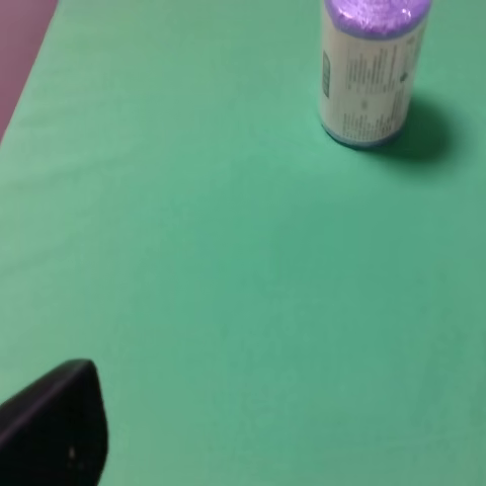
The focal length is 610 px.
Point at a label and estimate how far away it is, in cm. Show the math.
Location: (368, 73)
Edge pixels: (322, 73), (412, 84)
Apparent size = √((412 − 322)² + (84 − 73)²) = 91 px
Physical size ≈ 5.9 cm
Distance = focal length × physical size / apparent size = 610 × 5.9 / 91 = 39.5 cm
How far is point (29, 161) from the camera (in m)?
0.433
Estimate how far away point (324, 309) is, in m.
0.387
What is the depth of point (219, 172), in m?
0.432
